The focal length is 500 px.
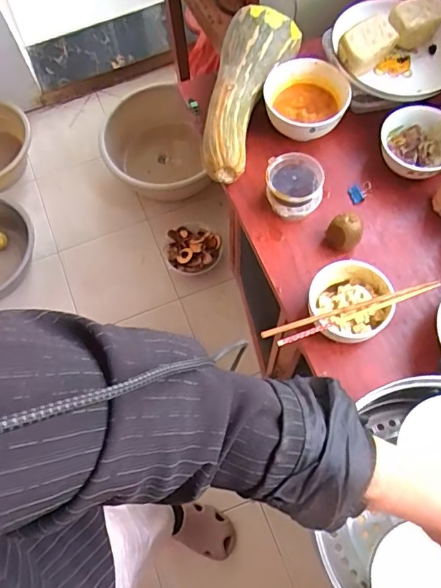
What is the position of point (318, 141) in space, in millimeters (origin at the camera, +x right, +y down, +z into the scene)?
(150, -233, 779)

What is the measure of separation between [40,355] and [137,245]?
133.2 centimetres

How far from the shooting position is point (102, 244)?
154.5 cm

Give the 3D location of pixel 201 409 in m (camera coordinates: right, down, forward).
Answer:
(-0.010, 0.062, 0.267)

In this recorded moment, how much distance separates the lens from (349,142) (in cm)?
76.8

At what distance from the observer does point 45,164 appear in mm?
1653

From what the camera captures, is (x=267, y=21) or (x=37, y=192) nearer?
(x=267, y=21)

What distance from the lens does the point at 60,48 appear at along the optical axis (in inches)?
68.30

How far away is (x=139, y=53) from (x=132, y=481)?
1.746m

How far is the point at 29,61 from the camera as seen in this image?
165.2cm

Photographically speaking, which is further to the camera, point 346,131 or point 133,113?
point 133,113

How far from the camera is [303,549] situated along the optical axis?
1143 mm

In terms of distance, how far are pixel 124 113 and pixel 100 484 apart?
1.501 m

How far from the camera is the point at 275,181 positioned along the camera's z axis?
69.9 centimetres

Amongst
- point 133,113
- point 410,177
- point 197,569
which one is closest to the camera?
point 410,177

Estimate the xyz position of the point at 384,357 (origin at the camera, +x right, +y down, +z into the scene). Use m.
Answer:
(0.219, 0.086, 0.670)

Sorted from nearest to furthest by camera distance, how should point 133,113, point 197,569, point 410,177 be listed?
1. point 410,177
2. point 197,569
3. point 133,113

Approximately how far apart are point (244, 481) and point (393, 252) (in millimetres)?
509

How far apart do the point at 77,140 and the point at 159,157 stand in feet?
0.997

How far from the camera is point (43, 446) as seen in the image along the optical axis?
0.192 meters

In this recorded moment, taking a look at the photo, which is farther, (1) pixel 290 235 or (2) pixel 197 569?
(2) pixel 197 569

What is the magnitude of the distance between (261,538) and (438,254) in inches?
31.31

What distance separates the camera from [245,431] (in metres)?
0.288
